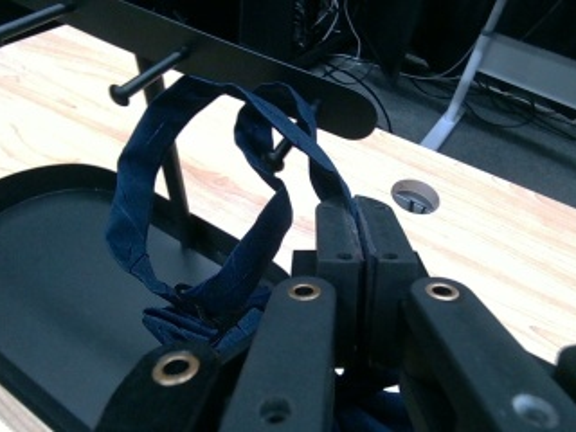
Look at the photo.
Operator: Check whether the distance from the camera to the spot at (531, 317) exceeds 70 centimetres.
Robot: Nope.
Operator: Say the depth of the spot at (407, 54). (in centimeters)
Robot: That's 192.6 centimetres.
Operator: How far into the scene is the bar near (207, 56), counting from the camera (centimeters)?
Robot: Its depth is about 17.4 centimetres.
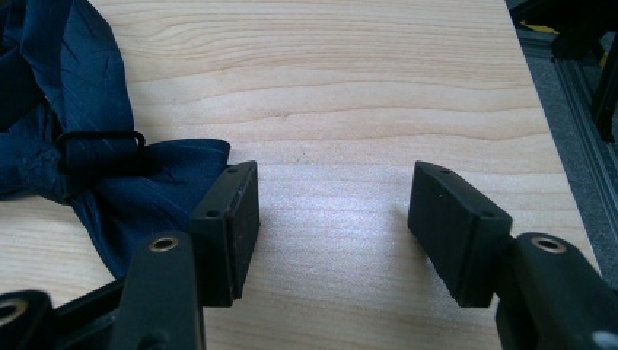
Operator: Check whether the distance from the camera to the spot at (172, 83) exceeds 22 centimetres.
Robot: Nope.
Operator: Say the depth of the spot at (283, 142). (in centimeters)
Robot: That's 12.6 centimetres.
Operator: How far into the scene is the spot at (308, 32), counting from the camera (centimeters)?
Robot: Its depth is about 15.9 centimetres.
